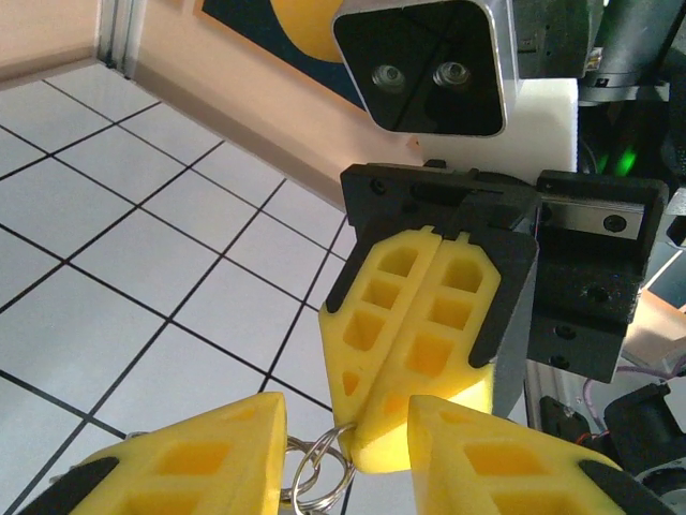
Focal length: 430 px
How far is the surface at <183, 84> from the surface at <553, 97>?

64 cm.

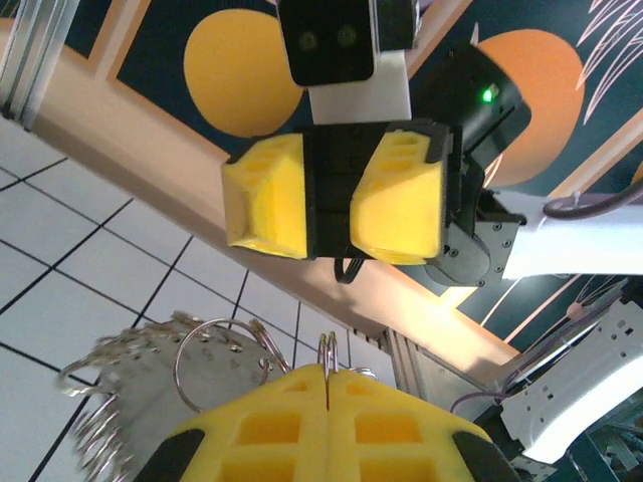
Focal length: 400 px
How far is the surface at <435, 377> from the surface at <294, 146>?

69 cm.

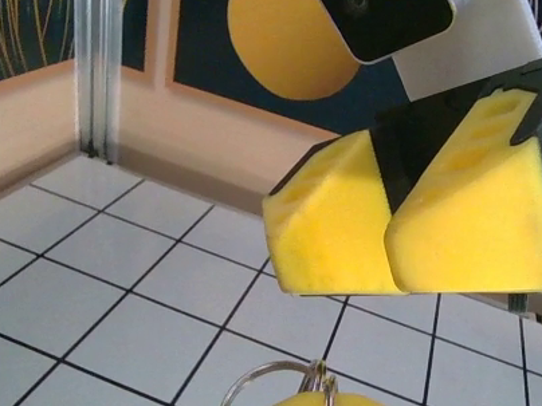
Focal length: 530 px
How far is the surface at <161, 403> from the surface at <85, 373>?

7 cm.

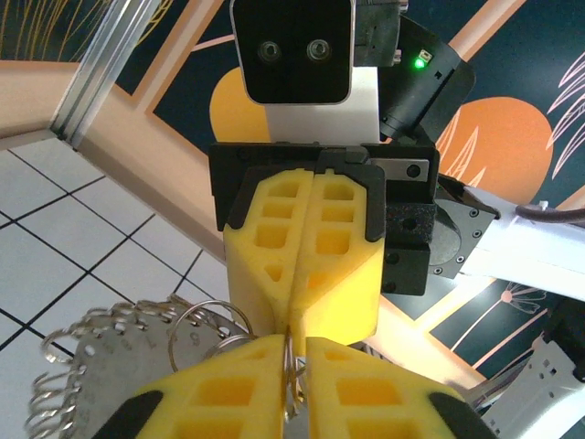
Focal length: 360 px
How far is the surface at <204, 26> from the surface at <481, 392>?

92 cm.

